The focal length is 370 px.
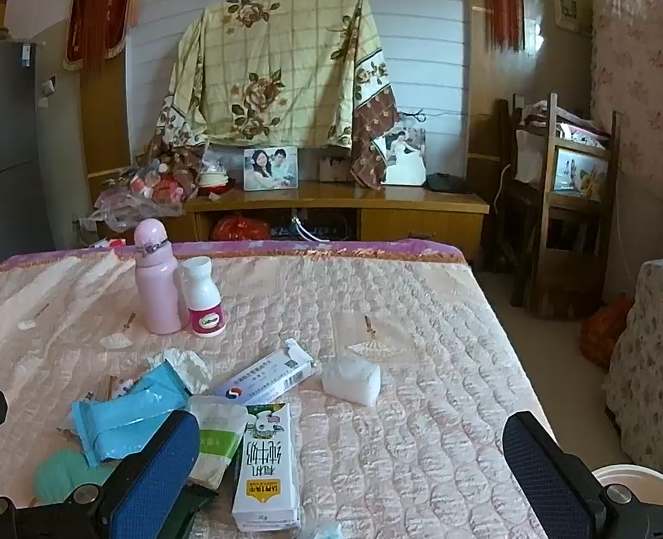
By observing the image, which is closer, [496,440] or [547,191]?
[496,440]

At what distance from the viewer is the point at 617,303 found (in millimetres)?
1063

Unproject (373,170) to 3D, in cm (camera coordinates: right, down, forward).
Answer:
(18.2, -44.0, 157.3)

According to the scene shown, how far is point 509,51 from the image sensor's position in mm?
1406

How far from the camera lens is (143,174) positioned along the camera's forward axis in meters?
1.527

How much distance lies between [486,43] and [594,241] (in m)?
1.046

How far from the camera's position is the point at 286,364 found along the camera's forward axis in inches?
15.40

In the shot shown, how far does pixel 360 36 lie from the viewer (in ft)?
4.347

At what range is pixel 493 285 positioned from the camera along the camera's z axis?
161.7 cm

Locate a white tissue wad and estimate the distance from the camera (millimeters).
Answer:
[352, 378], 345 millimeters

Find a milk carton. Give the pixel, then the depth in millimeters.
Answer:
(268,470), 237 millimeters

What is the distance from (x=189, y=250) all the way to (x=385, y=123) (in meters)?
1.030

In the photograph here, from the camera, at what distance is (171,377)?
31.8 cm

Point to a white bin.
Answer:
(641,485)

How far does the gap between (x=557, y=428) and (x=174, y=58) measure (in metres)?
2.188

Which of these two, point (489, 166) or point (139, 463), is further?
point (489, 166)

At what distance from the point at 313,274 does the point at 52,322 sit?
49.1 centimetres

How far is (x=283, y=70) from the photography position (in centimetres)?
144.3

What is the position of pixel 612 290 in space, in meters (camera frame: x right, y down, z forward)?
(1.190, 0.054, 1.224)

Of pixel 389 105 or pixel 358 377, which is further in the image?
pixel 389 105
